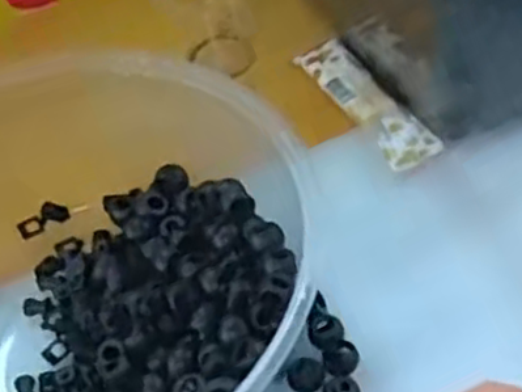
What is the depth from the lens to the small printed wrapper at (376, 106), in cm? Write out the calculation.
Edges: (310, 50), (424, 163)
True size parallel to the image plane ≈ 9.9 cm
Apparent size = √((424 − 310)² + (163 − 50)²) = 161 px
Focal length ≈ 890 px
Distance from the camera = focal length × true size / apparent size = 890 × 9.9 / 161 = 54.7 cm
